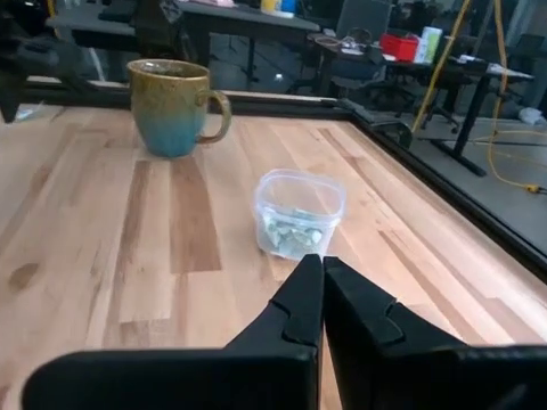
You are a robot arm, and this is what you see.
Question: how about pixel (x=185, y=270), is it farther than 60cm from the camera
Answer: No

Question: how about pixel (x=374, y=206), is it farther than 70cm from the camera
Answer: No

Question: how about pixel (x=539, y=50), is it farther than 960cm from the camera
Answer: No

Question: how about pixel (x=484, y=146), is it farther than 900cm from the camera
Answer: No

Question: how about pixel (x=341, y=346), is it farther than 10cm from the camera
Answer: No

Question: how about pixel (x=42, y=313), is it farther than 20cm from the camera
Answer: Yes

